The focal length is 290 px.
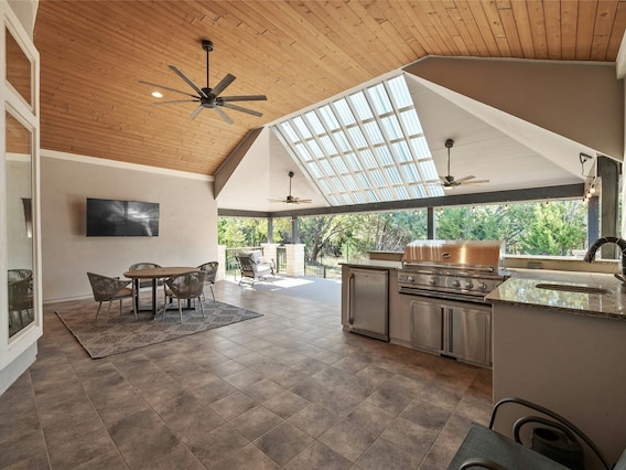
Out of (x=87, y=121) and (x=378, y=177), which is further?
(x=378, y=177)

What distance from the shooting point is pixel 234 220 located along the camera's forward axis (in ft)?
61.9

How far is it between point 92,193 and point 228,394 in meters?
6.14

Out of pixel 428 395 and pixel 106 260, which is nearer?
pixel 428 395

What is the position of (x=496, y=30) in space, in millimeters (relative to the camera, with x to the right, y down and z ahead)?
(1896, -2111, 3021)

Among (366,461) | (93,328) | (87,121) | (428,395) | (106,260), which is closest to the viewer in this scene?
(366,461)

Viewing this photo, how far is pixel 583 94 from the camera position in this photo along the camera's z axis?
2.98 meters

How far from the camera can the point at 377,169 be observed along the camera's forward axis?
867 centimetres

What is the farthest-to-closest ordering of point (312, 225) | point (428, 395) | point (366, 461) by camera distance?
1. point (312, 225)
2. point (428, 395)
3. point (366, 461)

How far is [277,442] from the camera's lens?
193 cm

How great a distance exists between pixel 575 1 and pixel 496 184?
5466 mm

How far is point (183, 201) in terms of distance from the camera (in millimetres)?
7983

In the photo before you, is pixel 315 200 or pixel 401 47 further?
pixel 315 200

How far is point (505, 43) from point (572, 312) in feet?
10.0

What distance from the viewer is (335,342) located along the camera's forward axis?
3727mm

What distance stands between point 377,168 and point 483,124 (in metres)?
3.17

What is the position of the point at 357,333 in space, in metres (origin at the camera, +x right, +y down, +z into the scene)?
(0.61, 1.35, 4.03)

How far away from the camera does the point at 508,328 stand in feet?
5.86

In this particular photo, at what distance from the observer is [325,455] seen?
1.82m

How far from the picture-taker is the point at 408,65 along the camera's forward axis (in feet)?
14.0

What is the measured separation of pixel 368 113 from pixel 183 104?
4073 mm

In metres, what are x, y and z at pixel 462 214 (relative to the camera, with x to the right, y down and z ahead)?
(8.01, -1.09, 15.70)

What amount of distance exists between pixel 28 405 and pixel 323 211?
30.5 feet
